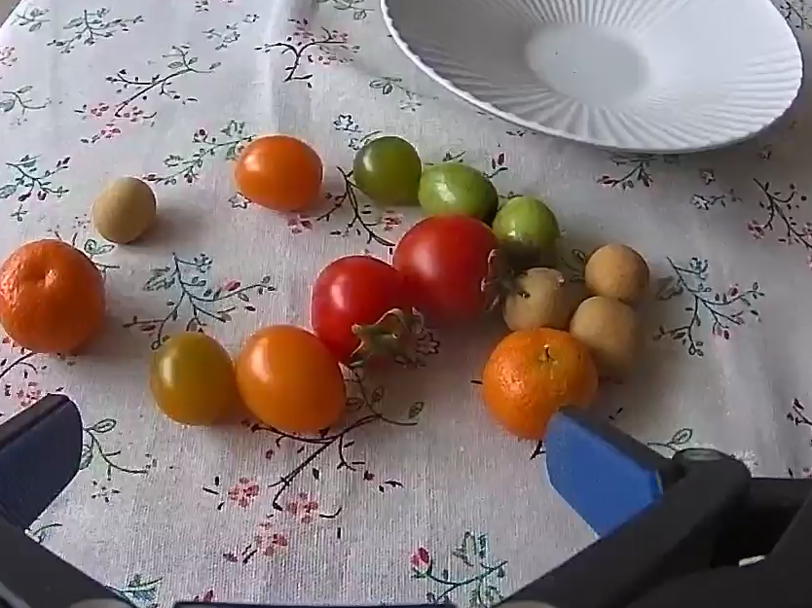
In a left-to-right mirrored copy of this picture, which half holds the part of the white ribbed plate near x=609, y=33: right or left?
Left.
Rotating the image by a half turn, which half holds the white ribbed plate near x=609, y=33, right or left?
Left.
